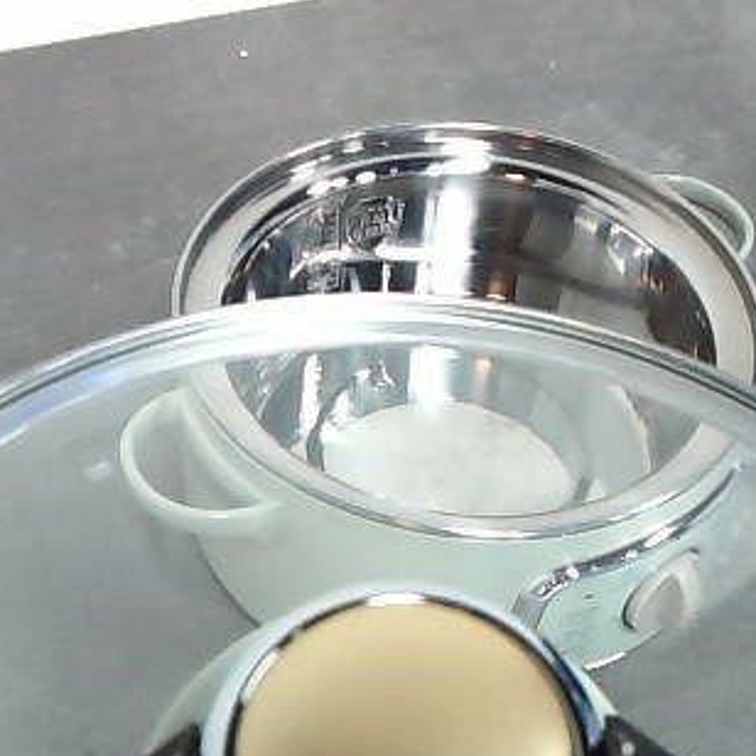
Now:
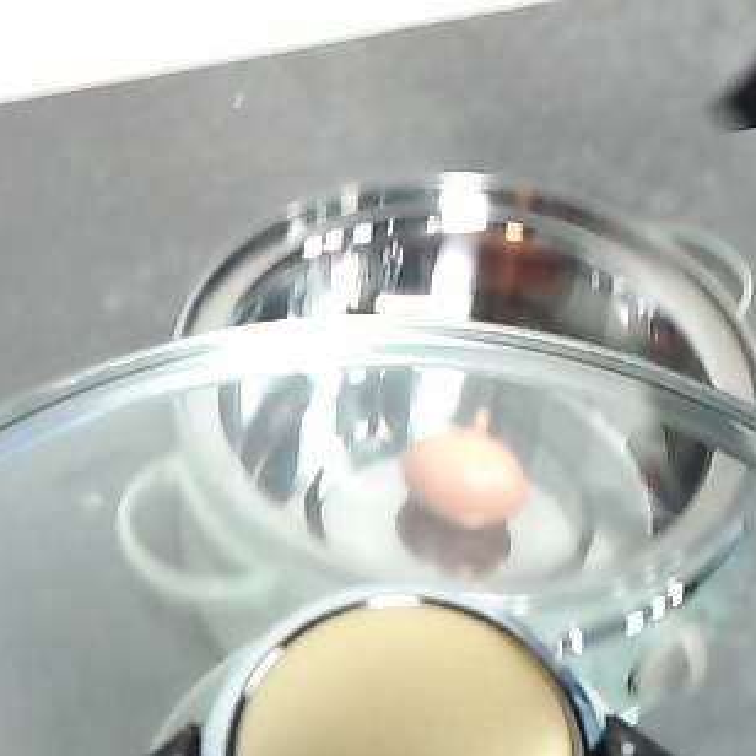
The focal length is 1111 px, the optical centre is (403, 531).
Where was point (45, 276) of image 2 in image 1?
[49, 223]
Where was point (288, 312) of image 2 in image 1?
[290, 259]
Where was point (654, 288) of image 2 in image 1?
[654, 233]
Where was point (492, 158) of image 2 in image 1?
[496, 112]
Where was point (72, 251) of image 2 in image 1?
[76, 199]
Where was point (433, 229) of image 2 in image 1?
[435, 173]
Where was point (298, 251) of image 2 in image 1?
[300, 195]
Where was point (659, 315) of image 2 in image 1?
[661, 258]
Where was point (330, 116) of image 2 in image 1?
[335, 69]
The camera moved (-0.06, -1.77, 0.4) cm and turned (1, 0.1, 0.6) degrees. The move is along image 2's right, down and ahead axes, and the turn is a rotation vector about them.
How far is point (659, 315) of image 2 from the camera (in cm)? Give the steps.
Same point in image 1: (661, 258)
Lens distortion: small
Without the rotation = (661, 258) rotated by (-1, -0.1, -0.6) degrees = (655, 276)
Disparity in y = 276 - 315 = -39 px
Pixels from centre = 276 - 531 = -255 px
Depth = (focal length * move down - pixels from centre * move ahead) / disparity = (1111 * (-1.77) - (-255) * 0.4) / (-39) = (-1966.47 - (-102)) / (-39) = -1864.47 / (-39) = 47.8 cm
